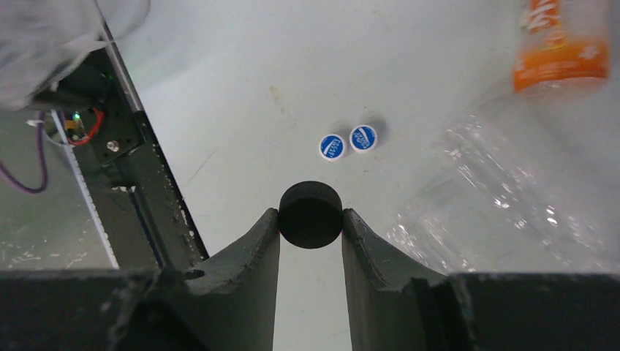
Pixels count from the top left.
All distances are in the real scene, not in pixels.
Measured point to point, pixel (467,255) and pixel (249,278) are 12.2 inches apart.
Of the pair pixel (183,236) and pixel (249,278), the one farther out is pixel (183,236).
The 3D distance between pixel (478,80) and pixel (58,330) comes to 14.6 inches.
